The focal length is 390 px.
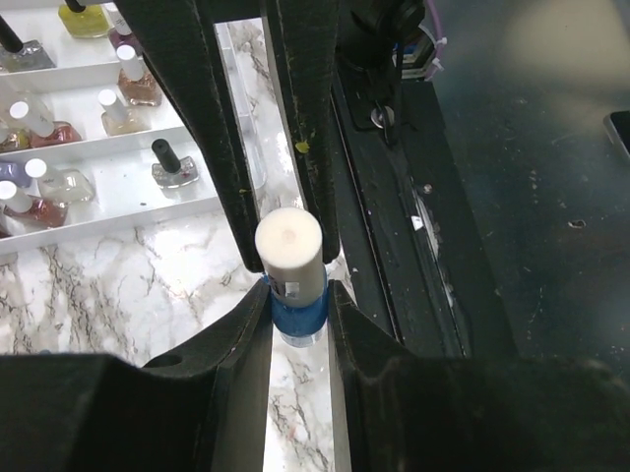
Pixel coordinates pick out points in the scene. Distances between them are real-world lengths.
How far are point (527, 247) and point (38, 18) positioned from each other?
1.943 feet

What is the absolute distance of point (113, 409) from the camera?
0.038 metres

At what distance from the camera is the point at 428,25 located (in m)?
0.502

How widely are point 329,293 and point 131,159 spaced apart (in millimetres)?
333

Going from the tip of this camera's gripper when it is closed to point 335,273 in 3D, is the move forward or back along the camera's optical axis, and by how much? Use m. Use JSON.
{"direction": "forward", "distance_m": 0.247}

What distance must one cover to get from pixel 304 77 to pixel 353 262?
0.340 meters

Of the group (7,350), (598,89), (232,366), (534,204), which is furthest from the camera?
(598,89)

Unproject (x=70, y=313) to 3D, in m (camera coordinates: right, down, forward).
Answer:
(-0.223, 0.065, 0.345)

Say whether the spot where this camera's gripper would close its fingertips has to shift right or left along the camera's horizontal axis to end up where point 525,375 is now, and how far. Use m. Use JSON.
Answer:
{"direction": "right", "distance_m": 0.025}

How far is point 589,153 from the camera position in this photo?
49.7cm

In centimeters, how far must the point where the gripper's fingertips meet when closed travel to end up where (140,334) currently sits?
26.4

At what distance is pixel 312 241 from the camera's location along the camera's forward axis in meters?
0.086

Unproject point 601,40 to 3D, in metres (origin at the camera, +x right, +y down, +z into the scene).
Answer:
(0.412, -0.290, 0.553)

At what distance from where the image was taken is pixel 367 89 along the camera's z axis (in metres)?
0.450

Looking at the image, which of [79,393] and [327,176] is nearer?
[79,393]

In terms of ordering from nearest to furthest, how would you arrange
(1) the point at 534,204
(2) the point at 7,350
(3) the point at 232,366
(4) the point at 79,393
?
(4) the point at 79,393 < (3) the point at 232,366 < (2) the point at 7,350 < (1) the point at 534,204

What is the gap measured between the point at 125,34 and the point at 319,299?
387mm

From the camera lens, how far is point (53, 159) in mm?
359

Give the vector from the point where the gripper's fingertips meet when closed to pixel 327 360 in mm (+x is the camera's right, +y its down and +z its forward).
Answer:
(16, 98, 227)

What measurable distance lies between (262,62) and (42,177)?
0.261 metres

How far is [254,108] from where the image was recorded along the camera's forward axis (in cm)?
42.8

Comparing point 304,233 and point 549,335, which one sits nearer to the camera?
point 304,233

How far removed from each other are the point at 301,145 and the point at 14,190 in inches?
12.24

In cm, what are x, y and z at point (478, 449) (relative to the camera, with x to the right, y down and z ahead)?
(1.3, 1.6, 3.0)

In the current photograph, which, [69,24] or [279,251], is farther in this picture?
[69,24]

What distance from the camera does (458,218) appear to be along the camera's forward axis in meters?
0.439

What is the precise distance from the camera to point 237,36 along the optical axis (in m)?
0.446
